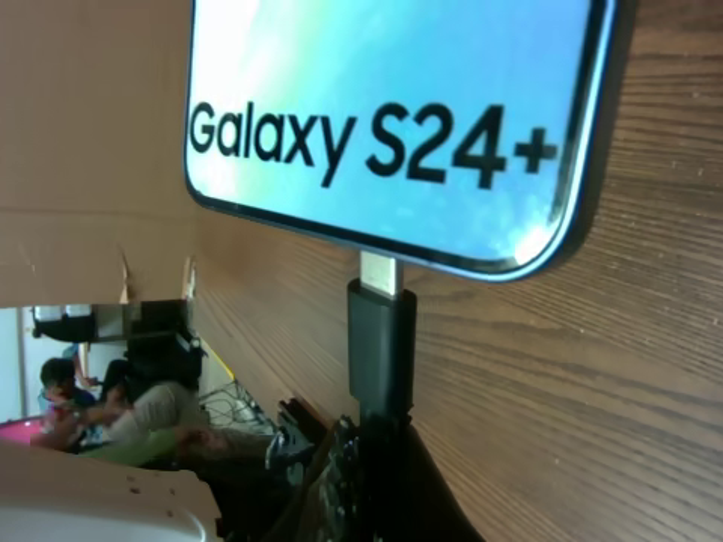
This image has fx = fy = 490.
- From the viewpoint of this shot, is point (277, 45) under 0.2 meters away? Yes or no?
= yes
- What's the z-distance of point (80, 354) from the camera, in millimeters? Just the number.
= 3377
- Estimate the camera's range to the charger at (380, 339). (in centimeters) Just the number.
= 8.6
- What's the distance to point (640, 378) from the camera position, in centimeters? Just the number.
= 24.6
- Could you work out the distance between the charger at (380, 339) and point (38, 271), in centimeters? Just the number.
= 83.6
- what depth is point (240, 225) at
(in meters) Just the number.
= 0.698
